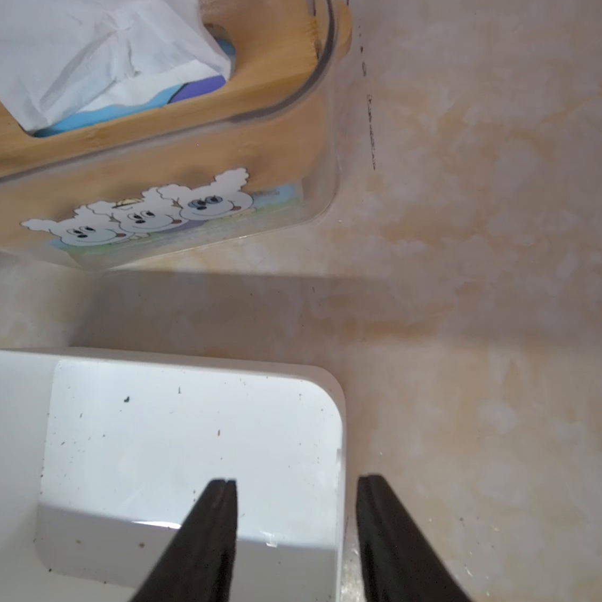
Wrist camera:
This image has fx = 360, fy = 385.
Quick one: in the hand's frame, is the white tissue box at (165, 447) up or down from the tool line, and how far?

down by 0.07 metres

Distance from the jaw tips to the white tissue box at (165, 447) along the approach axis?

~0.09 metres

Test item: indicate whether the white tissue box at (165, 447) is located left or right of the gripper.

left

